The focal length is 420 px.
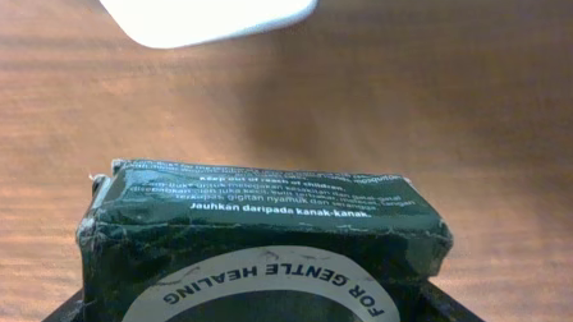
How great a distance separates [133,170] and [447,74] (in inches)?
6.50

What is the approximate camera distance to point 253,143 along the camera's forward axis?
0.200m

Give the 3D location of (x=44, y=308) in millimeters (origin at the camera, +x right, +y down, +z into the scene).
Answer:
(-123, 75, 197)

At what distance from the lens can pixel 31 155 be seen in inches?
8.09

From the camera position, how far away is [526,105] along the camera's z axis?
7.72 inches

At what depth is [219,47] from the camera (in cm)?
20.6

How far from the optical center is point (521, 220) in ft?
0.628

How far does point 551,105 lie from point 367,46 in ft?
0.276

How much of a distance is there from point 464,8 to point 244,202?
17.7cm

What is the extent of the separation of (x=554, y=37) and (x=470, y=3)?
0.039 meters

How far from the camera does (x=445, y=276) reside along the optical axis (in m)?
0.190

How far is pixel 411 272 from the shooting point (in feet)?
0.242

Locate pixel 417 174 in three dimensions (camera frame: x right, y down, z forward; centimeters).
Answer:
(5.9, 0.6, 19.5)

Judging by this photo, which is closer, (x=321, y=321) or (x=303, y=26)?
(x=321, y=321)

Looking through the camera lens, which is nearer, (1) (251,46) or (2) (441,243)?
(2) (441,243)

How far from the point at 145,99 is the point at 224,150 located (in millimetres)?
49

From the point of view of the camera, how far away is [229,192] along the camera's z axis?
7.3cm

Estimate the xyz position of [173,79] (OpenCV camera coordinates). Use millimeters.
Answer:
(-58, -41, 205)

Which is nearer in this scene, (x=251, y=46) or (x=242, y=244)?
(x=242, y=244)

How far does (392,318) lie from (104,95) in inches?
7.21

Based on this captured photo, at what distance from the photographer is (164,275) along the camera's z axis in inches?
2.52
